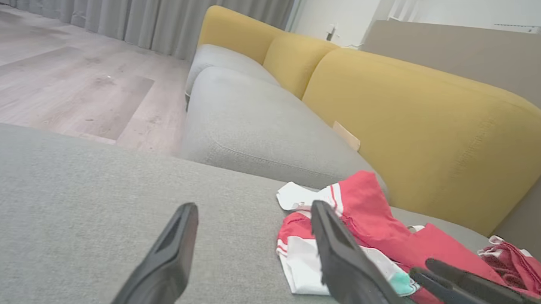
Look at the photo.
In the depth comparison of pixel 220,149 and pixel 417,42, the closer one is pixel 220,149.
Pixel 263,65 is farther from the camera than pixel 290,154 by 2074 mm.
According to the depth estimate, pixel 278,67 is 2298 mm from the camera.
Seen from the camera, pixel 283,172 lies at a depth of 705 mm.
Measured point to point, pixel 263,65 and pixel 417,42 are 1558 mm apart.
